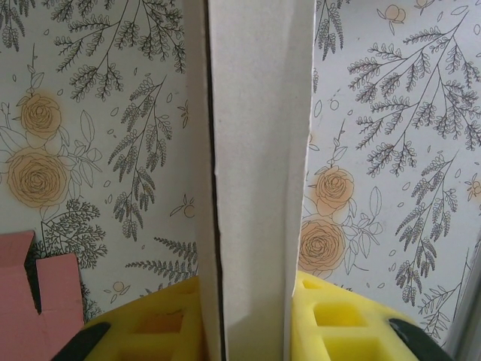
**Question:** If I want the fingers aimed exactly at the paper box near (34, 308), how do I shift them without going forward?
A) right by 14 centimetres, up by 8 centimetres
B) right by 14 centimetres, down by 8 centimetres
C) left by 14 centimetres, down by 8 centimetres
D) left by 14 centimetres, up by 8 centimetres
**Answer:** C

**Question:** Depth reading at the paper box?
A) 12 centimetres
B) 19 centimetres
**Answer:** B

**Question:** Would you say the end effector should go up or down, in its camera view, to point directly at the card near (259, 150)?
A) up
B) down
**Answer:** A

